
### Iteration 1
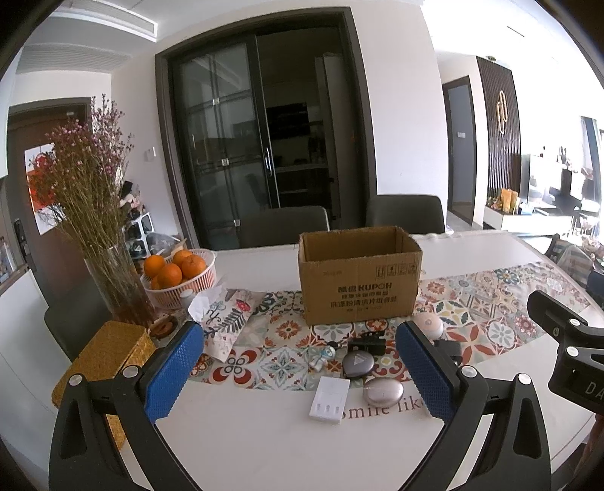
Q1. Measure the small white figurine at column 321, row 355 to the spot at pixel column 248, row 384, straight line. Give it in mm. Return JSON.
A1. {"result_mm": 139}

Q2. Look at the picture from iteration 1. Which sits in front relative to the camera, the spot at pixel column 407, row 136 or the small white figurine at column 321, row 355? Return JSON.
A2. {"result": "small white figurine at column 321, row 355"}


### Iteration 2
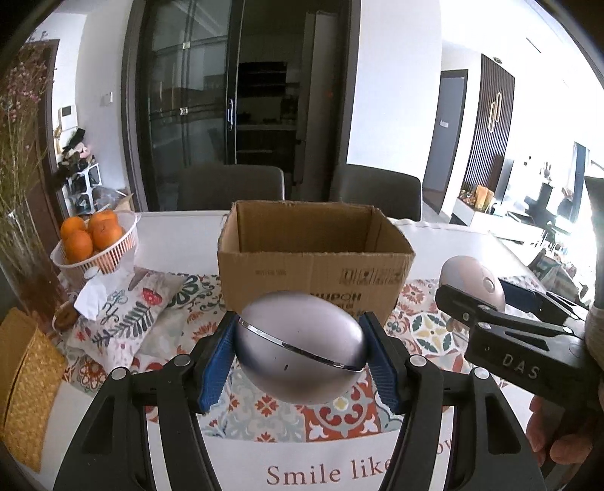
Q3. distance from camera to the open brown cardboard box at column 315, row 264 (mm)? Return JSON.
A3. {"result_mm": 249}

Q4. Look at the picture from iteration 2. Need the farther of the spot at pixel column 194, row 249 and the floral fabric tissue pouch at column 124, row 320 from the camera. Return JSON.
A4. {"result": "spot at pixel column 194, row 249"}

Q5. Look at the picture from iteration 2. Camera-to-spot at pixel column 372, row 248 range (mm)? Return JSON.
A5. {"result_mm": 388}

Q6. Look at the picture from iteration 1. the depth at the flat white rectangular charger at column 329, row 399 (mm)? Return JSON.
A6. {"result_mm": 300}

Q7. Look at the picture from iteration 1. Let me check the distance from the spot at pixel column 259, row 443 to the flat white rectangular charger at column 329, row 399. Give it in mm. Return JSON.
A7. {"result_mm": 126}

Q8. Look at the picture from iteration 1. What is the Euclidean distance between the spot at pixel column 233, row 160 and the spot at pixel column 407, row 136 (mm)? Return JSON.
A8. {"result_mm": 1302}

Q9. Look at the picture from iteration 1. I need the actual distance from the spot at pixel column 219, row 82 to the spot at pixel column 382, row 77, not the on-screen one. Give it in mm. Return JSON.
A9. {"result_mm": 1202}

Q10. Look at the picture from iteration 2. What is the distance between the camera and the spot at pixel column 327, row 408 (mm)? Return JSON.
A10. {"result_mm": 243}

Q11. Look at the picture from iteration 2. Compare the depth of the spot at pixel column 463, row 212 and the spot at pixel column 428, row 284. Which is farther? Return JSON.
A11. {"result": "spot at pixel column 463, row 212"}

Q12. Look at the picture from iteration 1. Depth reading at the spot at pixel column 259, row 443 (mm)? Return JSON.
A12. {"result_mm": 254}

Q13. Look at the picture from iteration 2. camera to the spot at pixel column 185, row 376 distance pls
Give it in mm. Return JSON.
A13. {"result_mm": 66}

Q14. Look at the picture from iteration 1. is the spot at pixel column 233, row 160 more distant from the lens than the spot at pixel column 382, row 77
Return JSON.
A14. {"result": true}

